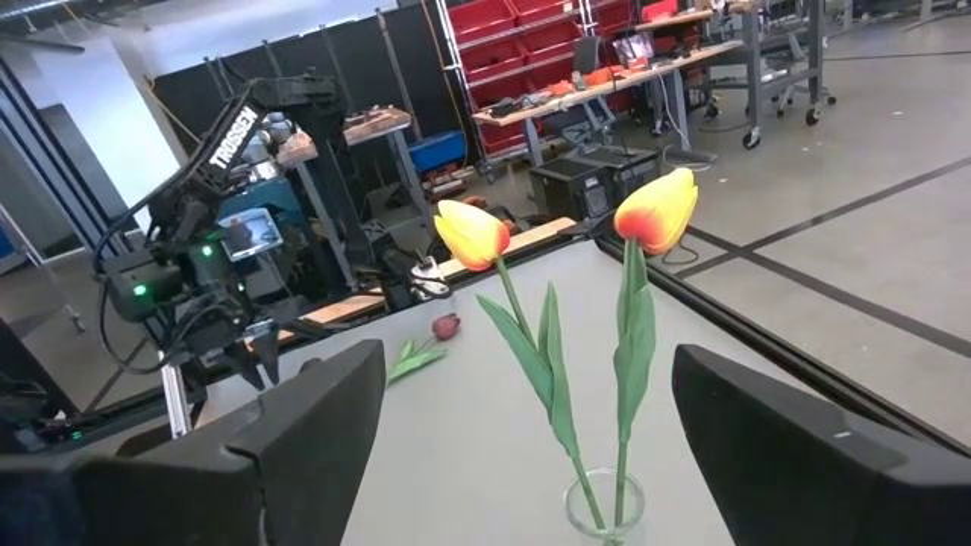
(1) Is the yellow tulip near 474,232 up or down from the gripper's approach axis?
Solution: down
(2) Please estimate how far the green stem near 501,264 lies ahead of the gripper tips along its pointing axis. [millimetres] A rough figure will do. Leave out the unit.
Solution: 179
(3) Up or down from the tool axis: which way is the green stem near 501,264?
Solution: down
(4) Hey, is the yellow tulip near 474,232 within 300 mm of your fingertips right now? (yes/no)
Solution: Yes
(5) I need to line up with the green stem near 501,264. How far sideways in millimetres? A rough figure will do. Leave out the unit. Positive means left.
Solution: 3
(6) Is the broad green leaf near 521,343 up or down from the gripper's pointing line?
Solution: down
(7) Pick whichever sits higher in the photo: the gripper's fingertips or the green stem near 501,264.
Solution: The green stem near 501,264
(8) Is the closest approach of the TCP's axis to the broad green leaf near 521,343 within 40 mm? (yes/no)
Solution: No
